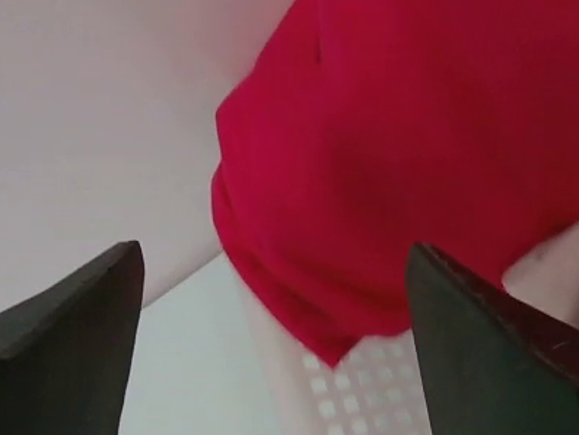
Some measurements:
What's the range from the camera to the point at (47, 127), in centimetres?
23 cm
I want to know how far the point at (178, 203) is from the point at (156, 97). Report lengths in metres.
0.07 m
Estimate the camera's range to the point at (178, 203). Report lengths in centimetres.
28 cm
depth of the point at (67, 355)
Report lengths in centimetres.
9 cm
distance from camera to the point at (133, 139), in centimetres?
24 cm
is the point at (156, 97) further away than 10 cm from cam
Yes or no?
Yes
